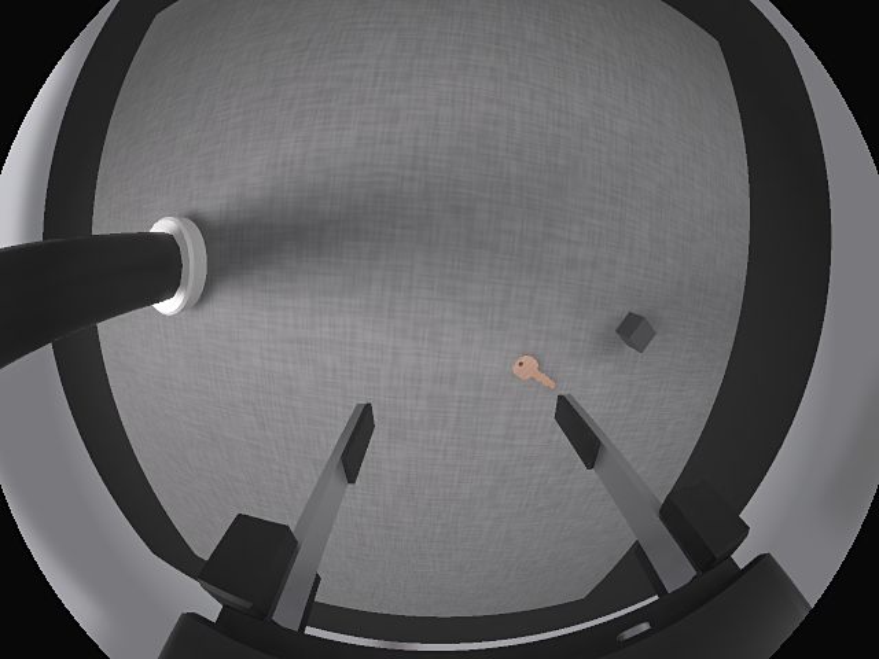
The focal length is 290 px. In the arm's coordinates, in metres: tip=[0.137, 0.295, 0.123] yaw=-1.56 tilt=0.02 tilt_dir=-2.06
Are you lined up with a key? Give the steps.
Key: pixel (530, 370)
Where the gripper would land: (450, 335)
Error right in the picture ≈ 0.062 m
Error up in the picture ≈ -0.030 m
Picture right, in the arm's axes = (cos(yaw), sin(yaw)) = (cos(-1.56), sin(-1.56)) = (0.011, -1.000)
Picture up, in the arm's axes = (-sin(yaw), cos(yaw)) = (1.000, 0.011)
Move = error right * picture right + error up * picture up = 0.062 * (0.011, -1.000) + (-0.030) * (1.000, 0.011) = (-0.029, -0.062) m
Goal = tip + move = (0.137, 0.295) + (-0.029, -0.062) = (0.108, 0.233) m
Length of the move = sqrt((-0.029)^2 + (-0.062)^2) = 0.068 m
Lined up (within 0.02 m)? 0.068 >= 0.02, so no
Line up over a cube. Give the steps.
Cube: pixel (636, 331)
Where the gripper would land: (450, 335)
Error right in the picture ≈ 0.147 m
Error up in the picture ≈ 0.002 m
Picture right, in the arm's axes = (cos(yaw), sin(yaw)) = (cos(-1.56), sin(-1.56)) = (0.011, -1.000)
Picture up, in the arm's axes = (-sin(yaw), cos(yaw)) = (1.000, 0.011)
Move = error right * picture right + error up * picture up = 0.147 * (0.011, -1.000) + 0.002 * (1.000, 0.011) = (0.004, -0.147) m
Goal = tip + move = (0.137, 0.295) + (0.004, -0.147) = (0.141, 0.148) m
Length of the move = sqrt(0.004^2 + (-0.147)^2) = 0.147 m
Already lined up (within 0.02 m)? 0.147 >= 0.02, so no
